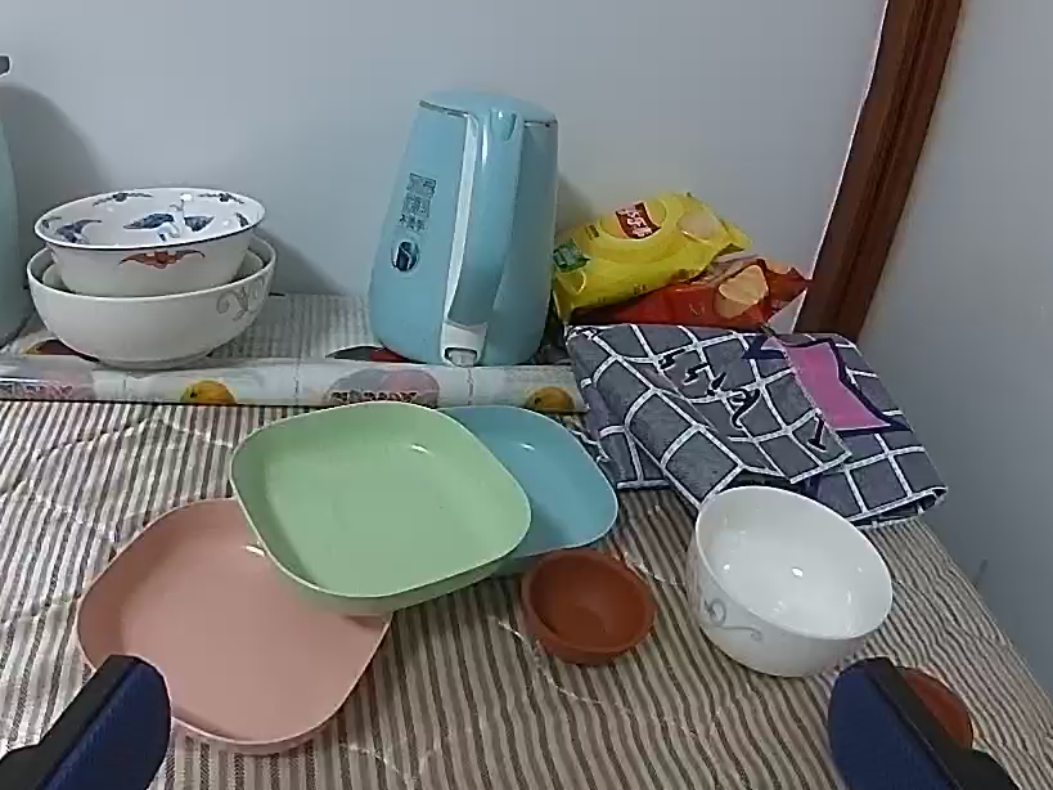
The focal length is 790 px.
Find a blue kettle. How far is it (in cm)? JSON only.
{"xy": [460, 272], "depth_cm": 51.5}
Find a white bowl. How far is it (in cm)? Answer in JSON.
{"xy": [796, 586], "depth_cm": 44.6}
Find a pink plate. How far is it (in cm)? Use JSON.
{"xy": [253, 660], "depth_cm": 36.0}
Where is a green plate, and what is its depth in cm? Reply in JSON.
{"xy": [374, 505], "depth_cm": 42.5}
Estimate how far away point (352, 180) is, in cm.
66.2
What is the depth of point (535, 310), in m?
0.616
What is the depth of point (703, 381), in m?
0.573
